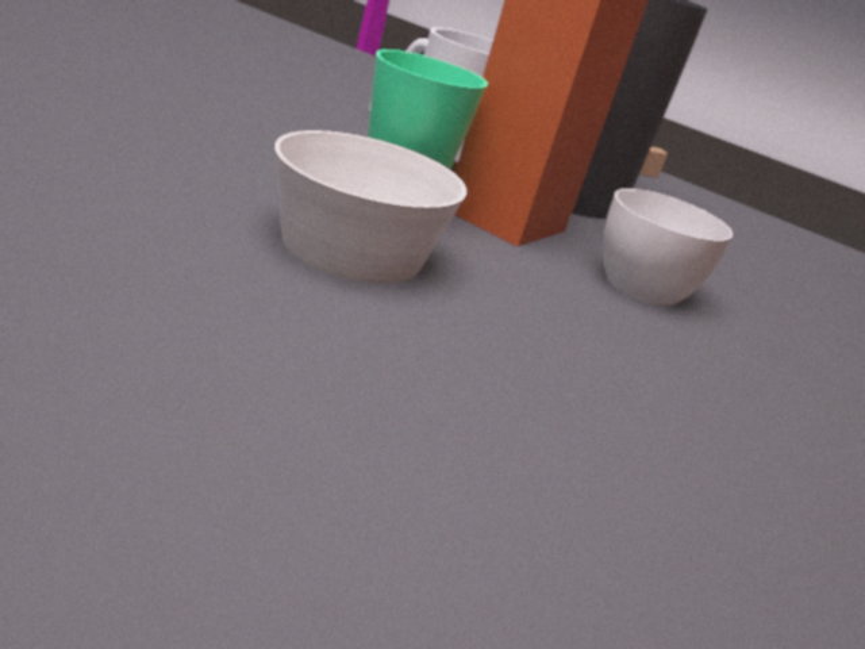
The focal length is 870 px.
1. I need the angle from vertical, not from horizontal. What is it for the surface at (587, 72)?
0°
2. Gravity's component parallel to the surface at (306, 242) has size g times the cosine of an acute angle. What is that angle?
15°
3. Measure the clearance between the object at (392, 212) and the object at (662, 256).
4.8 inches
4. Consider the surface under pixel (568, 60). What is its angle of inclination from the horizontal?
90°
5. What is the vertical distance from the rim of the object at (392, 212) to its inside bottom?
2.2 inches
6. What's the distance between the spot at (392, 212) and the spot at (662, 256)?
8.0 inches
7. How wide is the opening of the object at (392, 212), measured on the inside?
4.6 inches
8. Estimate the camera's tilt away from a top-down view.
64°
